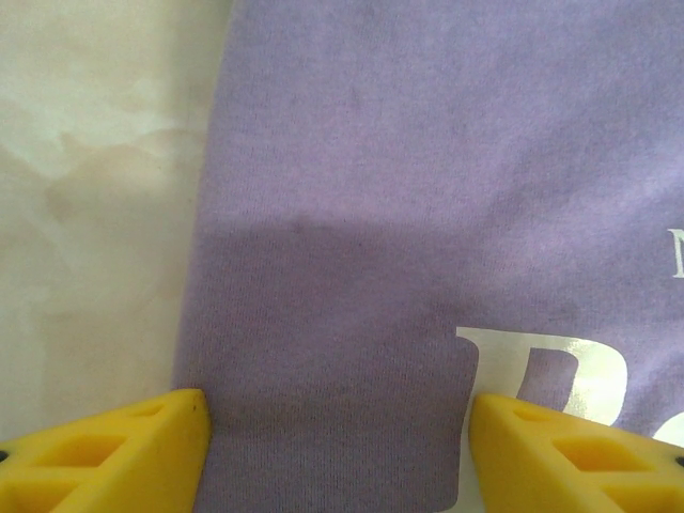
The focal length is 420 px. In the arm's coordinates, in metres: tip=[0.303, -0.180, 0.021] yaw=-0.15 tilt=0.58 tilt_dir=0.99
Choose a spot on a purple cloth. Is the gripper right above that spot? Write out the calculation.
Purple cloth: pixel (431, 168)
Going straight down, the gripper lands at: (338, 413)
Gap right in the image ≈ 0.019 m
Gap up in the image ≈ 0.055 m
Image right, in the arm's axes = (cos(yaw), sin(yaw)) = (cos(-0.15), sin(-0.15)) = (0.989, -0.149)
Image up, in the arm's axes = (-sin(yaw), cos(yaw)) = (0.149, 0.989)
Move = gap right × image right + gap up × image up = 0.019 × (0.989, -0.149) + 0.055 × (0.149, 0.989) = (0.027, 0.052) m
Goal = tip + move = (0.303, -0.180) + (0.027, 0.052) = (0.330, -0.128) m
Distance to move = √(0.027² + 0.052²) = 0.059 m
Lined up (within 0.02 m)? 0.059 ≥ 0.02, so no
